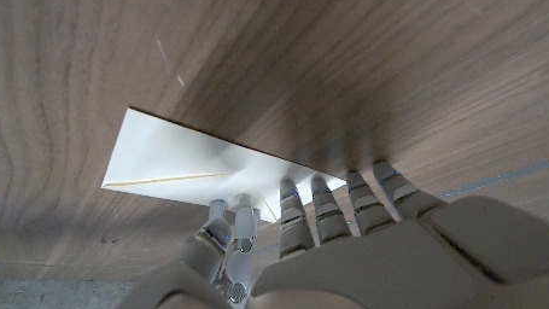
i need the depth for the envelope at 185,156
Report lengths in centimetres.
Looks like 17.6 centimetres.
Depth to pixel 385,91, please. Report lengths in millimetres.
The camera is 127 millimetres from pixel 385,91.
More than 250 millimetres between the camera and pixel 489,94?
no
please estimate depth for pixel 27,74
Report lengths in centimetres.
It's about 12.0 centimetres away.
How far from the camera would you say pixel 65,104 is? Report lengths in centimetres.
That's 13.6 centimetres.
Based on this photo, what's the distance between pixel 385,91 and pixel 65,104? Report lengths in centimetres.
About 15.3 centimetres.
